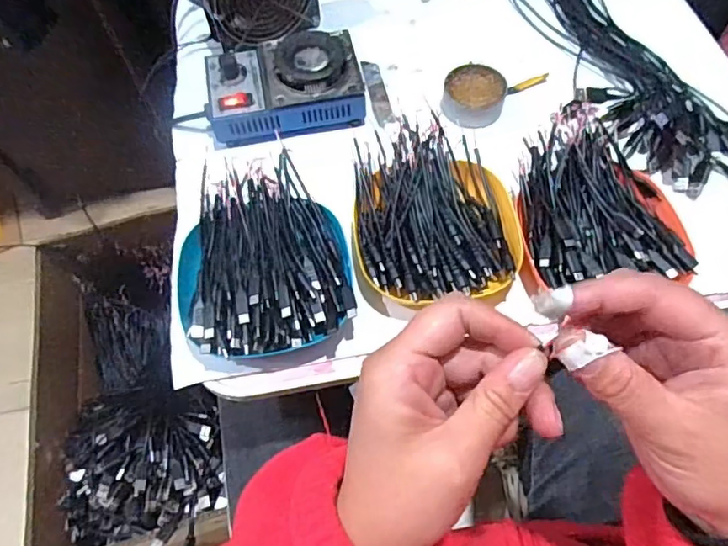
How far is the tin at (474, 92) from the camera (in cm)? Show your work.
Edges: (442, 95), (506, 95)
Real span ≈ 6.6 cm
Span in the image = 506 - 442 = 64 px
Focal length ≈ 550 px
Distance from the camera = focal length * real span / span in the image = 550 * 6.6 / 64 = 56.7 cm
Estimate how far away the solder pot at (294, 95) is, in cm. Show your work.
Edges: (205, 107), (363, 79)
Real span ≈ 15.8 cm
Span in the image = sqrt((363 - 205)^2 + (107 - 79)^2) = 160 px
Distance from the camera = focal length * real span / span in the image = 550 * 15.8 / 160 = 54.3 cm
